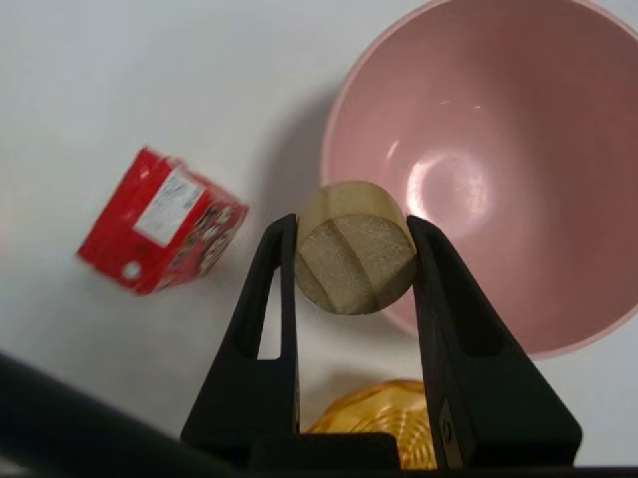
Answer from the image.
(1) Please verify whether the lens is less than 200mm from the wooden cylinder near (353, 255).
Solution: Yep.
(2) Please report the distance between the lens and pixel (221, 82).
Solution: About 9.7in.
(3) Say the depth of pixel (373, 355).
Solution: About 9.6in.
